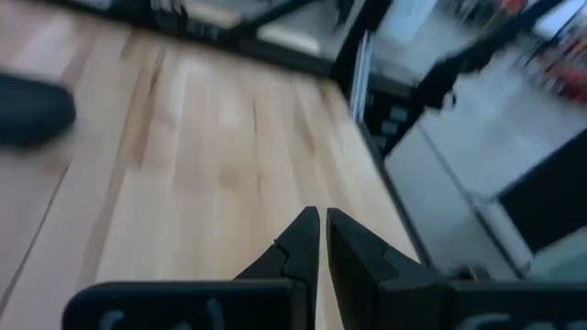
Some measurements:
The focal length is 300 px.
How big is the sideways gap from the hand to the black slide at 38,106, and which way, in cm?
left by 24.2 centimeters
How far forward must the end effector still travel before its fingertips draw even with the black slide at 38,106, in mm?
169 millimeters
